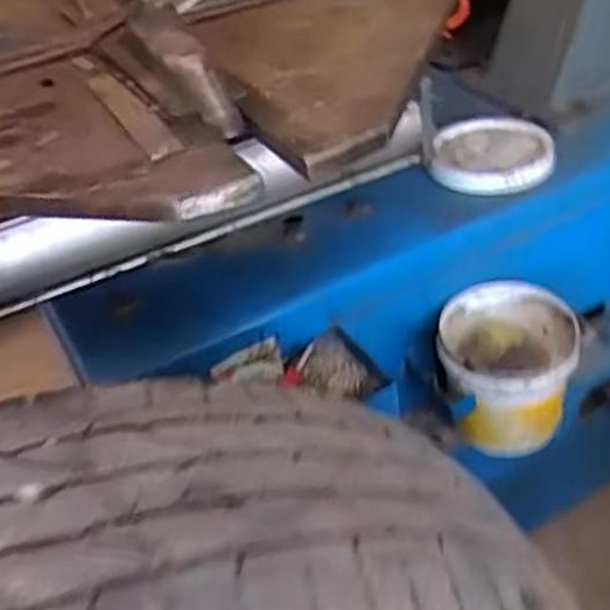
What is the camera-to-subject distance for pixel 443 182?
2.475ft

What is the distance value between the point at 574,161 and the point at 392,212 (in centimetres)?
19.8

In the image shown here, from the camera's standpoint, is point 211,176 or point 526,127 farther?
point 526,127

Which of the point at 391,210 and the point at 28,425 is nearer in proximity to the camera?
the point at 28,425

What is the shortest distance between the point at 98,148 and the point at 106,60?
0.15 metres

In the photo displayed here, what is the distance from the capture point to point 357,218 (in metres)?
0.74

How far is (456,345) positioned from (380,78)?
0.930 ft

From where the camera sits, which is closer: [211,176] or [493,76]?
[211,176]

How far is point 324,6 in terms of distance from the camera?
2.107ft

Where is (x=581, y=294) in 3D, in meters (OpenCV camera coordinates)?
(0.295, -0.012, 0.816)

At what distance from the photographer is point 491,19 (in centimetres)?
111.7

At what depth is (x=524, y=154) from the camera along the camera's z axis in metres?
0.76

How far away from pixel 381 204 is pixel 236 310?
0.19m

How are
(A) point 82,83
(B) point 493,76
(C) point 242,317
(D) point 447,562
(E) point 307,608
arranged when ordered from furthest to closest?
(B) point 493,76
(C) point 242,317
(A) point 82,83
(D) point 447,562
(E) point 307,608

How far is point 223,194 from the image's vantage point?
16.53 inches

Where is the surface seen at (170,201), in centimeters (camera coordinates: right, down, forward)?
(-6.8, -5.3, 41.7)

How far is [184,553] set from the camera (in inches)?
11.98

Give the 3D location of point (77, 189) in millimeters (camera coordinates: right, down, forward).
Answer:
(-121, -61, 441)

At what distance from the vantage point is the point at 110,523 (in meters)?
0.31

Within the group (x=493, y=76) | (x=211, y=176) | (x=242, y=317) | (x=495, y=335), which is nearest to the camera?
(x=211, y=176)

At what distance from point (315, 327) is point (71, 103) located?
24.9 centimetres

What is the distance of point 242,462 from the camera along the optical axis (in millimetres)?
357

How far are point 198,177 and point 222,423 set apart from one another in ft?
0.45
